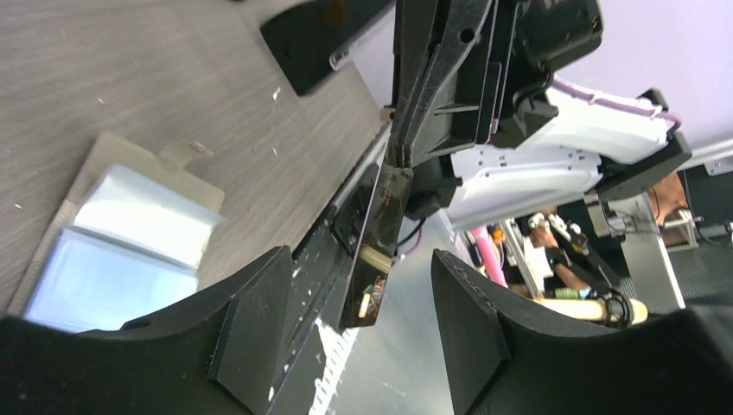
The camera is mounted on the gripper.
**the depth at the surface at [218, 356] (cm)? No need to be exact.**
Roughly 8 cm from the viewpoint.

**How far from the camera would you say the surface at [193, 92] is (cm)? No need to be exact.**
It's roughly 37 cm from the lens.

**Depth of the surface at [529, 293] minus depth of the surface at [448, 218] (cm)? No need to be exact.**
About 57 cm.

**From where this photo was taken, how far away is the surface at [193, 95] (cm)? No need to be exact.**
It's about 37 cm away.

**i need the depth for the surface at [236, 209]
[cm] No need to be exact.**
Looks like 37 cm.

